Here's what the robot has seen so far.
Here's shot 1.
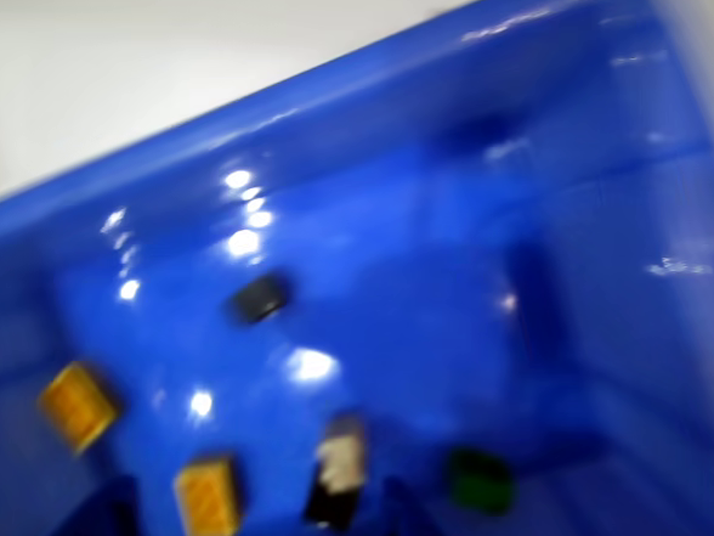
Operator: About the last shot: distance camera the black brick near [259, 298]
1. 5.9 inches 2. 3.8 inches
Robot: 1. 5.9 inches
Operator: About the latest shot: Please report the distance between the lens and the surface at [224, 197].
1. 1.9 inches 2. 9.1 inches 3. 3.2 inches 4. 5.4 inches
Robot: 4. 5.4 inches
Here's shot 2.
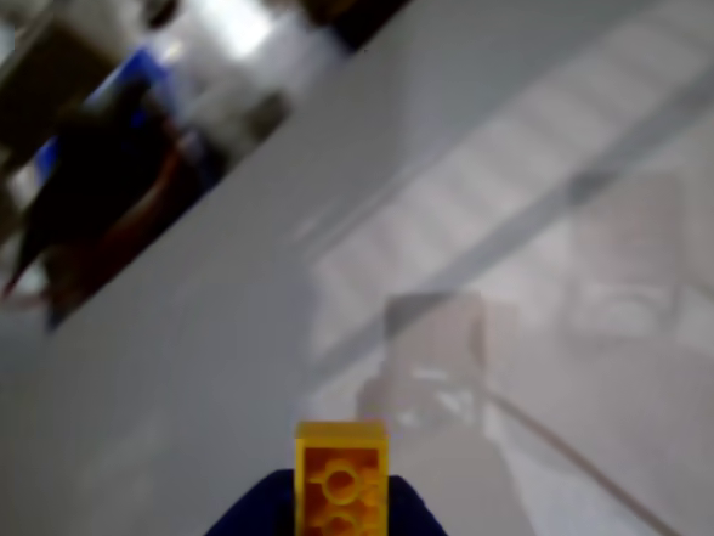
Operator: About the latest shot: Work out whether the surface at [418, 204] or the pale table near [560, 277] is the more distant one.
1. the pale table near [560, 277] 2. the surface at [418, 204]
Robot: 2. the surface at [418, 204]
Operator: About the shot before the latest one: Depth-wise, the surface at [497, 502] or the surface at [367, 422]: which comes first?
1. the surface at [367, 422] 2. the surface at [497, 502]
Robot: 2. the surface at [497, 502]
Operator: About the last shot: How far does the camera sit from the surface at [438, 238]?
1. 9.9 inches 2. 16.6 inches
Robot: 1. 9.9 inches
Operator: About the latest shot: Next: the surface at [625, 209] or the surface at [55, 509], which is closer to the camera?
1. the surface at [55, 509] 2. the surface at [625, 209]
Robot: 2. the surface at [625, 209]
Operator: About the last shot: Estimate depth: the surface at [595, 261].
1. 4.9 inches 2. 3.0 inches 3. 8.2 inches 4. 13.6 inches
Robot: 3. 8.2 inches
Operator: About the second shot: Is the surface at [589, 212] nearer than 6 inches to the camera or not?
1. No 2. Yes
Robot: 1. No
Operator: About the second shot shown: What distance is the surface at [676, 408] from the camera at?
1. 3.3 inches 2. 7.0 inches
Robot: 2. 7.0 inches
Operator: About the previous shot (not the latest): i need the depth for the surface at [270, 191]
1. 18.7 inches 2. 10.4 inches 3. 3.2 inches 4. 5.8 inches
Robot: 4. 5.8 inches
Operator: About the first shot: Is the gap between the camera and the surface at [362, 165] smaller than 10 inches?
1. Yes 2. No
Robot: 1. Yes
